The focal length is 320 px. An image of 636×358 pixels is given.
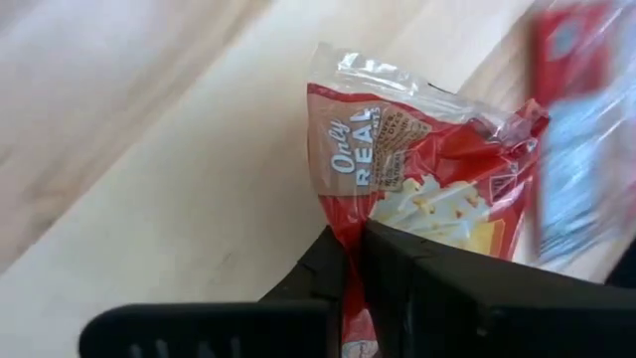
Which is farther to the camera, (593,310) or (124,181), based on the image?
(124,181)

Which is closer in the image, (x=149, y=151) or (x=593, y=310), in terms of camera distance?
(x=593, y=310)

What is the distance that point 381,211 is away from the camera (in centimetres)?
11.2

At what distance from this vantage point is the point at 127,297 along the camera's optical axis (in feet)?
0.41

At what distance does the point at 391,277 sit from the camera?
67 mm

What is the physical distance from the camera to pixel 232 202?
141 millimetres

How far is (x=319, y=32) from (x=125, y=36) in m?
0.08

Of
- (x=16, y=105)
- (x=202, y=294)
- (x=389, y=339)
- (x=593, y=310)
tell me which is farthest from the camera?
(x=202, y=294)

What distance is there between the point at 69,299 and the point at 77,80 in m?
0.08

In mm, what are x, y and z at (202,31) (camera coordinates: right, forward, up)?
(-46, 124, 58)

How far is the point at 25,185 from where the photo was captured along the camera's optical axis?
0.10 metres

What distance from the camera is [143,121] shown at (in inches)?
4.68

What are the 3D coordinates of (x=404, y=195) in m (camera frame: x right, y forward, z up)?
(0.030, 0.115, -0.005)

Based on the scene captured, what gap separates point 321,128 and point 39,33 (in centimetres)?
9.4

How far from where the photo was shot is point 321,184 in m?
0.10

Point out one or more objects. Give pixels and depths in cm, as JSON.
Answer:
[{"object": "bag", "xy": [427, 189], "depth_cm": 11.8}]

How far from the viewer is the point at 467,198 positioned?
0.12 metres

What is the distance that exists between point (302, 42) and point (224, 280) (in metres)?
0.11
